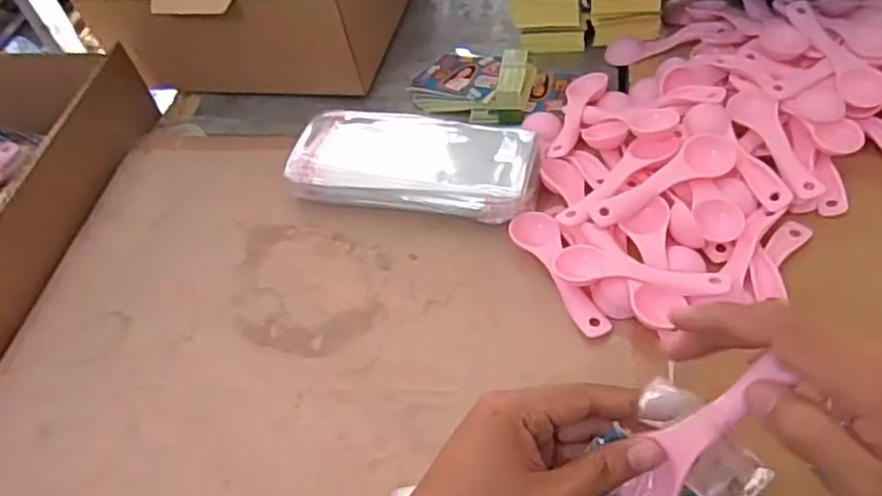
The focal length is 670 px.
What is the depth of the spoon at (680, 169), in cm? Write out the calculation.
Edge pixels: (590, 211), (735, 144)
True size across the view ≈ 11.3 cm
Size in the image = √((735 − 590)² + (211 − 144)²) = 160 px
Distance from the camera = focal length × true size / size in the image = 670 × 11.3 / 160 = 47.3 cm
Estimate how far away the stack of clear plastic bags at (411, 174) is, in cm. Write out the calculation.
Edge pixels: (293, 148), (539, 180)
True size across the view ≈ 19.7 cm
Size in the image = √((539 − 293)² + (180 − 148)²) = 248 px
Distance from the camera = focal length × true size / size in the image = 670 × 19.7 / 248 = 53.2 cm
